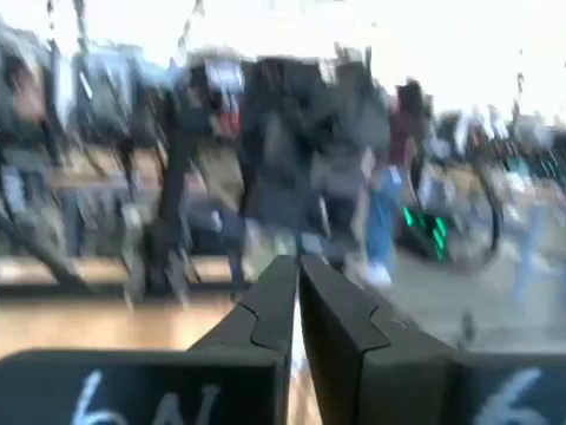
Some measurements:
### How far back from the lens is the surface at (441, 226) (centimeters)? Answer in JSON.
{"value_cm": 371.6}

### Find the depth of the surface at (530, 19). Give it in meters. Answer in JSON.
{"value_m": 3.394}

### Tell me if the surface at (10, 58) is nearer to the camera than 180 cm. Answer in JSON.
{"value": false}

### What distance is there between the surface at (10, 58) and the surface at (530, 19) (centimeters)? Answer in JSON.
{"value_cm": 422.7}

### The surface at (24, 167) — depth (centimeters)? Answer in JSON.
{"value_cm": 188.4}

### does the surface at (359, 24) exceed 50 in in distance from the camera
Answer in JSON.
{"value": true}

